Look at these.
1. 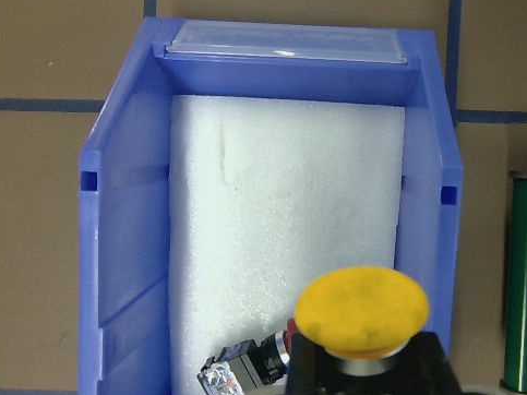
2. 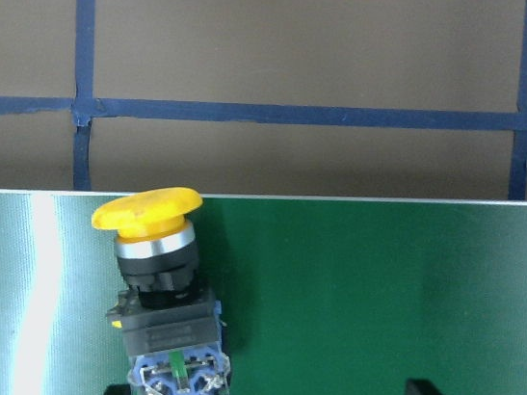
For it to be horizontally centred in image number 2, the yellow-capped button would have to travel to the right.
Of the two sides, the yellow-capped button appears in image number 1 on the right.
